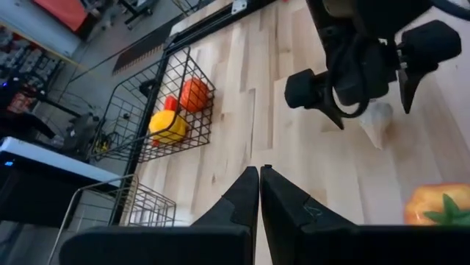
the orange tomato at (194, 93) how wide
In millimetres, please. Roughly 64 millimetres.
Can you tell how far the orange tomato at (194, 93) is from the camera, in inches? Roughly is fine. About 22 inches from the camera.
